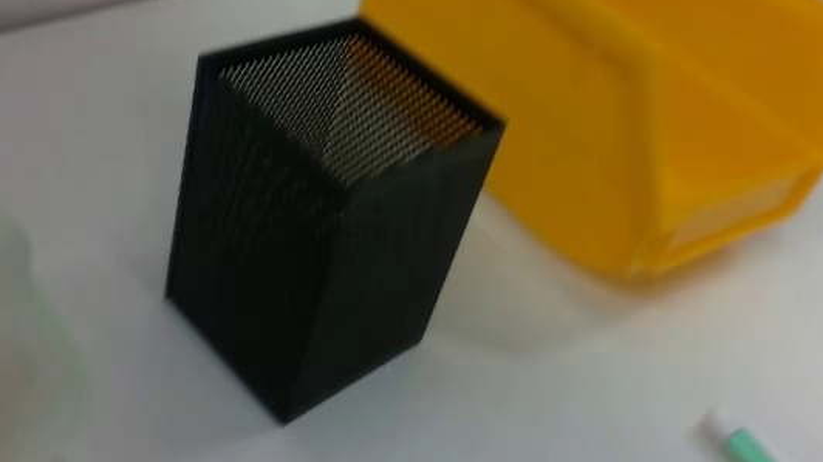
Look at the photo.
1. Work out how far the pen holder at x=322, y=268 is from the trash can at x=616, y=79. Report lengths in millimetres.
154 millimetres
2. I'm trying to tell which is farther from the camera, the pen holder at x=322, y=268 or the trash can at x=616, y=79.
the trash can
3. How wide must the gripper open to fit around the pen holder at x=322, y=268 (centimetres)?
9.8 centimetres
